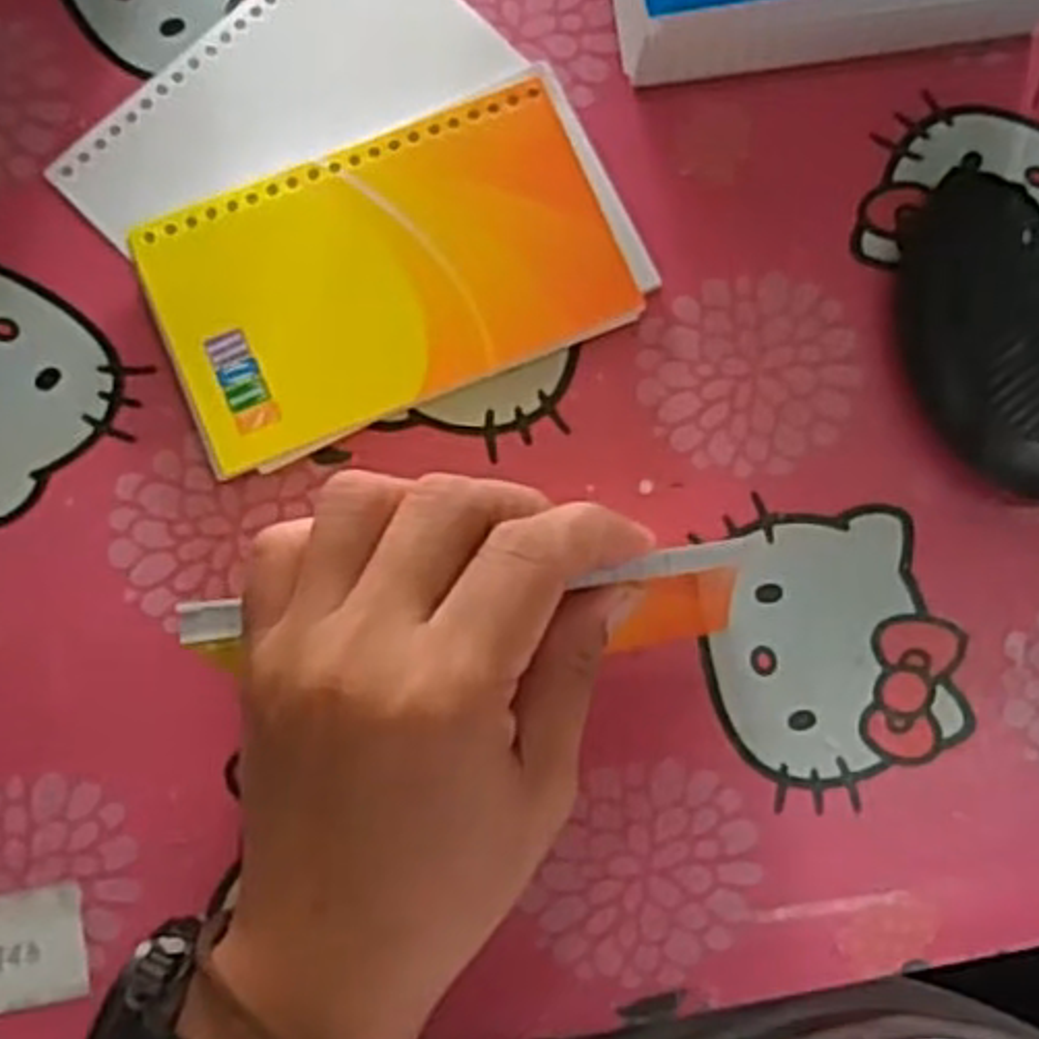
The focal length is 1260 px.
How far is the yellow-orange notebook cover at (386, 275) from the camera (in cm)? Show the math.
Edges: (168, 359), (602, 184)
Physical size ≈ 14.0 cm
Apparent size = √((602 − 168)² + (359 − 184)²) = 468 px
Depth = focal length × physical size / apparent size = 1260 × 14.0 / 468 = 37.7 cm
